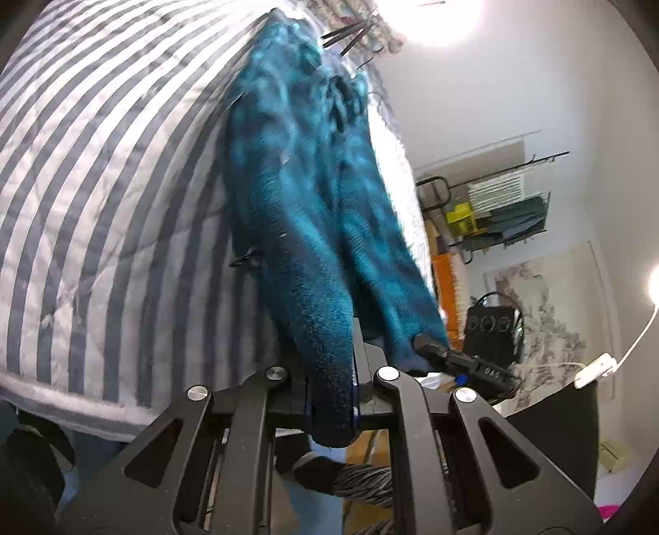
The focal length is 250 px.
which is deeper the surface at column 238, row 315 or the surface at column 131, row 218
the surface at column 238, row 315
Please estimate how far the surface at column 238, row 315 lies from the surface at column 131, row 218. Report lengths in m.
0.11 metres
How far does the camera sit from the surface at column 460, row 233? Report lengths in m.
2.67 metres
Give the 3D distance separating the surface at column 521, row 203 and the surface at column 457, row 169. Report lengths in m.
0.83 metres
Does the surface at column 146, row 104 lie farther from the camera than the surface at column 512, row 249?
no
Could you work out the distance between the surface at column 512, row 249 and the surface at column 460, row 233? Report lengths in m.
1.39 metres
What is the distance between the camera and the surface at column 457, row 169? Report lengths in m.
2.38 metres
